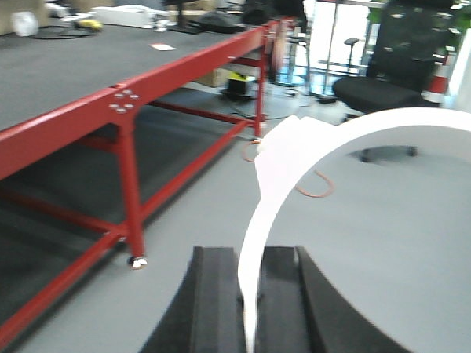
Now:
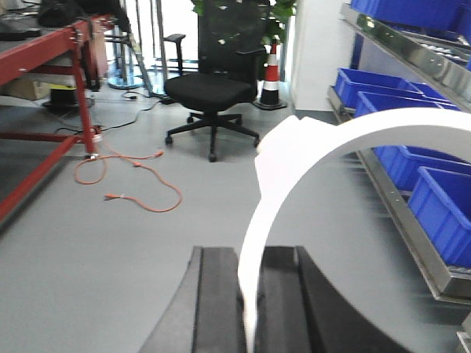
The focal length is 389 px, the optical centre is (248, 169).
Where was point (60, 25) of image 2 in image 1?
[258, 23]
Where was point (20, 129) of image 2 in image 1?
[202, 109]
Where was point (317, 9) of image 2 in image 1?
out of view
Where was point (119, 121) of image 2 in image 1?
[279, 113]
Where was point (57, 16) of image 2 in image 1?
[259, 16]
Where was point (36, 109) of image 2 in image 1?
[214, 95]
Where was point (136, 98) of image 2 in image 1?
[295, 95]
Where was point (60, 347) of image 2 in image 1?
hidden
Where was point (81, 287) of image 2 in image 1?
hidden
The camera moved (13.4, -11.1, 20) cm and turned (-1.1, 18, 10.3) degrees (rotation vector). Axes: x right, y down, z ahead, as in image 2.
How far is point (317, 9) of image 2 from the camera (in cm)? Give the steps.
Same point in image 1: out of view, so can't triangulate
Depth by eye ≈ 260.5 cm
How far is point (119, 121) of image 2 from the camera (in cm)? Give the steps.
Same point in image 1: (279, 113)
Lens distortion: small
Without the rotation = (279, 113) rotated by (1.1, -18, -10.3) degrees = (144, 110)
Disparity in x = 144 - 119 = 25 px
Pixels from centre = 144 - 248 = -104 px
Depth = (focal length · move right - pixels from centre · move ahead) / disparity = (389 · 13.4 - (-104) · 20) / 25 = (5212.6 - (-2080)) / 25 = 7292.6 / 25 = 291.7 cm
